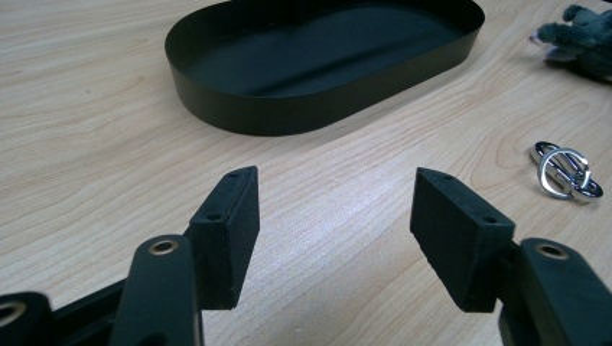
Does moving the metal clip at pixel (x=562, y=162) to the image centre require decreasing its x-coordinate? yes
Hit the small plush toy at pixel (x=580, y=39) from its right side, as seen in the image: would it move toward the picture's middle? yes
